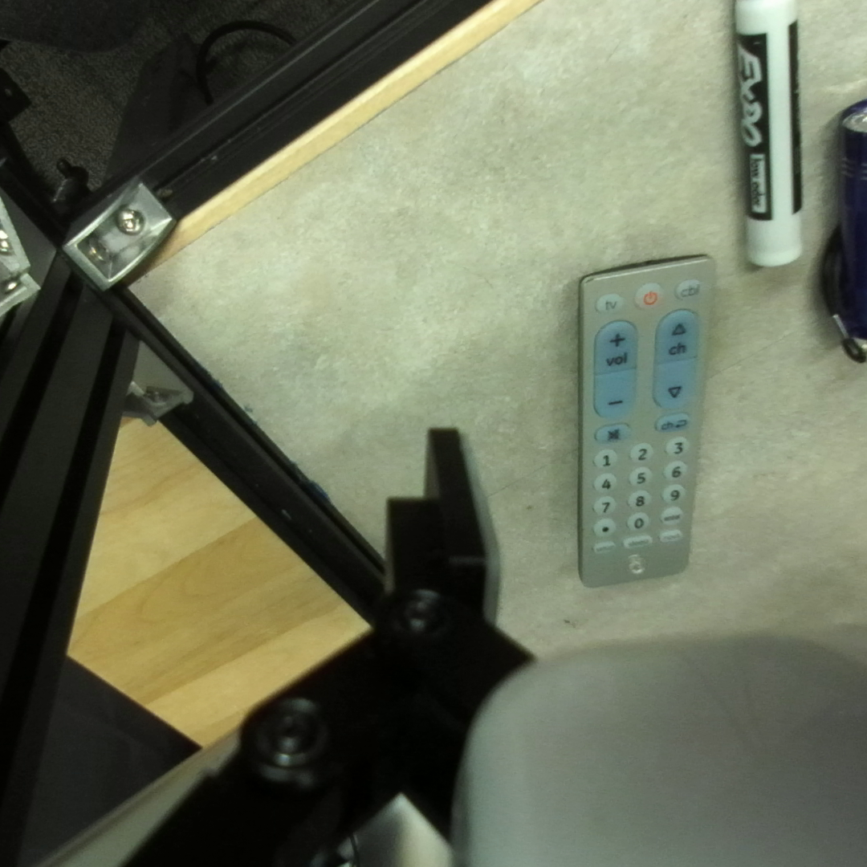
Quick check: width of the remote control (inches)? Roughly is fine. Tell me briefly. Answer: Maybe 2 in.
